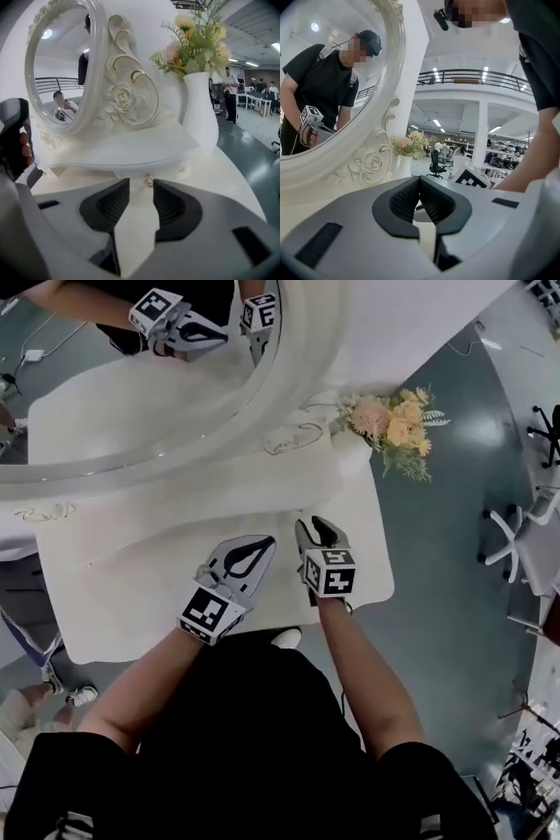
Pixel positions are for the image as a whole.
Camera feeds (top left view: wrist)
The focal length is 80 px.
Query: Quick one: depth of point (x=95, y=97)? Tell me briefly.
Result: Its depth is about 19 cm.
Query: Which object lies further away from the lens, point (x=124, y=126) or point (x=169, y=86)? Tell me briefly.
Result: It's point (x=124, y=126).
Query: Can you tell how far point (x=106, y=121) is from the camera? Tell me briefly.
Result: Estimated at 24 cm.
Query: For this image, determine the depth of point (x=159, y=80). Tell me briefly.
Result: Roughly 16 cm from the viewpoint.
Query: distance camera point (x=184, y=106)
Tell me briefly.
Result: About 20 cm.
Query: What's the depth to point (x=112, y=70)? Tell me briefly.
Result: Close to 16 cm.
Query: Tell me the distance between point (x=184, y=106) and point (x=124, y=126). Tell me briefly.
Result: Approximately 18 cm.
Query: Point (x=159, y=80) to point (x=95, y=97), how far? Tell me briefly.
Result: It's about 17 cm.
